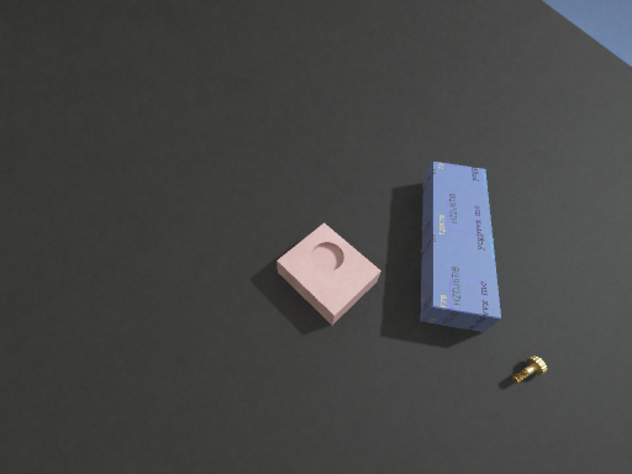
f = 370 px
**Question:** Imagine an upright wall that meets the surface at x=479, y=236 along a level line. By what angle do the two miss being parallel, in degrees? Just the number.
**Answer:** 90

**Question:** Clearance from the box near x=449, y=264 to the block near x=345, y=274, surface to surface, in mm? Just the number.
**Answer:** 40

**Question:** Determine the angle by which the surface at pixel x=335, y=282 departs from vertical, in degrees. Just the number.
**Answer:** 90

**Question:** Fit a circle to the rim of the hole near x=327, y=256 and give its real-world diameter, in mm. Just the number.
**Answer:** 29

